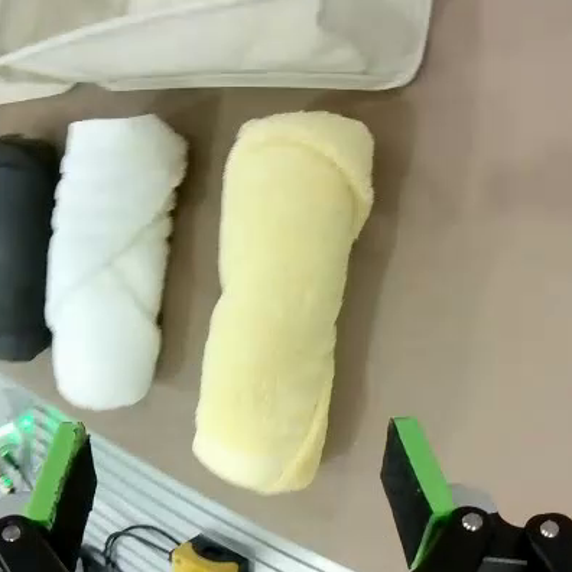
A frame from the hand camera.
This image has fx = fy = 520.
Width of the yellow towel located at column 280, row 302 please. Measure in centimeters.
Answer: 6.6 cm.
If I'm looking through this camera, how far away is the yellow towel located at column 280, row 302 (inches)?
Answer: 10.5 in.
